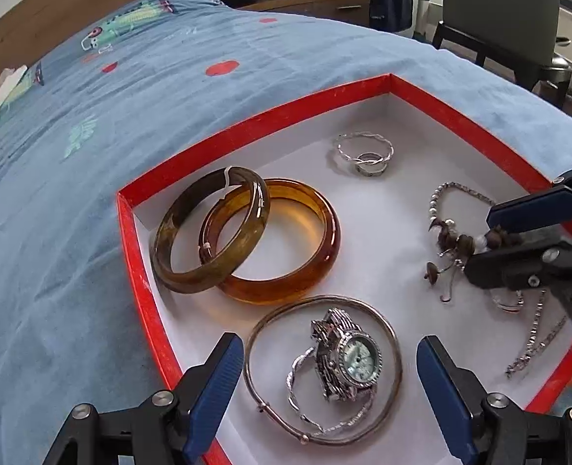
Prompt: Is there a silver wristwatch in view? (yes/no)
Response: Yes

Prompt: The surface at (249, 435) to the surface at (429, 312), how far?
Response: 100mm

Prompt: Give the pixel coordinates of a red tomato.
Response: I don't see any red tomato in this image.

